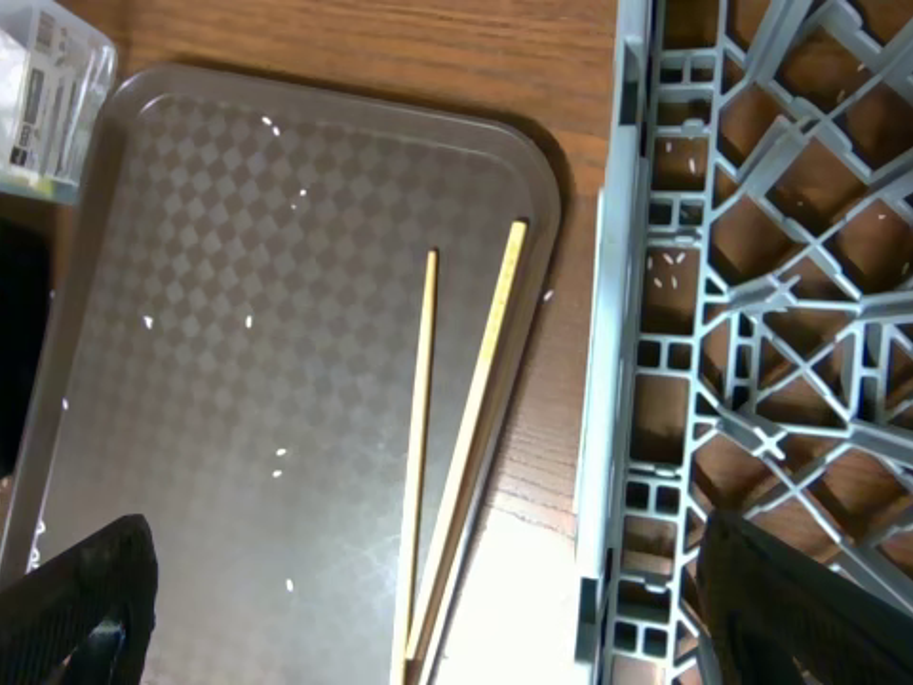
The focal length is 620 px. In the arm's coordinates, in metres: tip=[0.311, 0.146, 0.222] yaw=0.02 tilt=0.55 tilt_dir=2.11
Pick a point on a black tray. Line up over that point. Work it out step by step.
Black tray: at (4, 250)
Spot straight below the gripper: (567, 427)
Offset right in the picture ≈ -0.352 m
Offset up in the picture ≈ 0.105 m
Picture right, in the arm's axes = (cos(yaw), sin(yaw)) = (cos(0.02), sin(0.02)) = (1.000, 0.020)
Picture up, in the arm's axes = (-sin(yaw), cos(yaw)) = (-0.020, 1.000)
Move = offset right × picture right + offset up × picture up = -0.352 × (1.000, 0.020) + 0.105 × (-0.020, 1.000) = (-0.354, 0.098) m
Goal = tip + move = (0.311, 0.146) + (-0.354, 0.098) = (-0.043, 0.244) m
Length of the move = √((-0.354)² + 0.098²) = 0.367 m
Already lined up (within 0.02 m)? 0.367 ≥ 0.02, so no
